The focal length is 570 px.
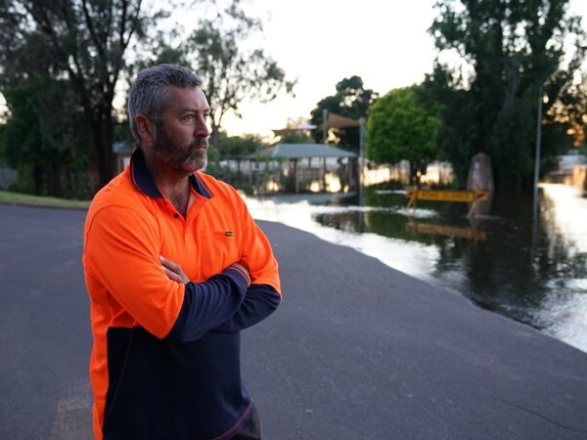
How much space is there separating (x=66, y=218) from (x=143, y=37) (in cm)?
1144

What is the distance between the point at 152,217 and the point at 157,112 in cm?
36

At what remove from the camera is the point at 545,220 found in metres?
19.1

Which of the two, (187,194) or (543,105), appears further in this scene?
(543,105)

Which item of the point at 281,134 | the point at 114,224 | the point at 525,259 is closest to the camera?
the point at 114,224

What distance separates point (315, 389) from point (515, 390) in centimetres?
159

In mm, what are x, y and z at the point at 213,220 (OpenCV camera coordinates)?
(-282, 2, 1986)

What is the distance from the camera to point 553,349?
228 inches

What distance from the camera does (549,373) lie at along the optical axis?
16.8 feet

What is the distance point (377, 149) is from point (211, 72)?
25181 mm

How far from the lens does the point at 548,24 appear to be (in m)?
35.1

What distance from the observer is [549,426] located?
4066mm

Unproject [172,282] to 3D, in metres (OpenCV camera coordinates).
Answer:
(-0.36, 0.19, 1.68)

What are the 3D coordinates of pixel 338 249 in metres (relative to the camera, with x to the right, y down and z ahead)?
(0.88, 0.59, 11.22)

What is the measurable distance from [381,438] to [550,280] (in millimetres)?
6954

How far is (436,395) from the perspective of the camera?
14.7 ft

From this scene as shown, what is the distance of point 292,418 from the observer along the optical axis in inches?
157

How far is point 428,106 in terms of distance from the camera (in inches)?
1656

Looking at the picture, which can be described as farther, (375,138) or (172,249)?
(375,138)

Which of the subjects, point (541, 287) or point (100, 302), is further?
point (541, 287)

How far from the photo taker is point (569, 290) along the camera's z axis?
8.88 meters

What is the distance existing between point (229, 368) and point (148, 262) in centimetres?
52

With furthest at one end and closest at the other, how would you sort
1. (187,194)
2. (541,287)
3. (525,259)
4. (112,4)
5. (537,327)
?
(112,4), (525,259), (541,287), (537,327), (187,194)
